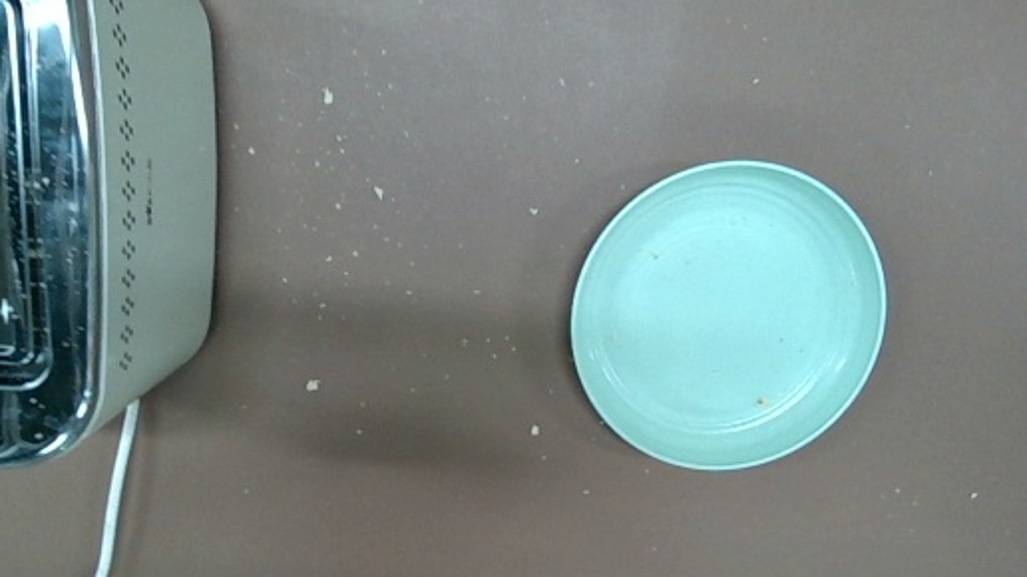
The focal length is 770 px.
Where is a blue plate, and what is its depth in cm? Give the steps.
Location: (729, 301)
Opposite edges: (572, 315), (884, 315)
Apparent size = 884 - 572 = 312 px
Actual size: about 19.8 cm
Depth = focal length * actual size / apparent size = 770 * 19.8 / 312 = 48.9 cm
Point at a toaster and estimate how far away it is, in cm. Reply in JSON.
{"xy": [18, 78], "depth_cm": 29.5}
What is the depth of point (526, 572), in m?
0.546
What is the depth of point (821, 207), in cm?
47.4
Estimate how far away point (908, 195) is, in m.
0.488
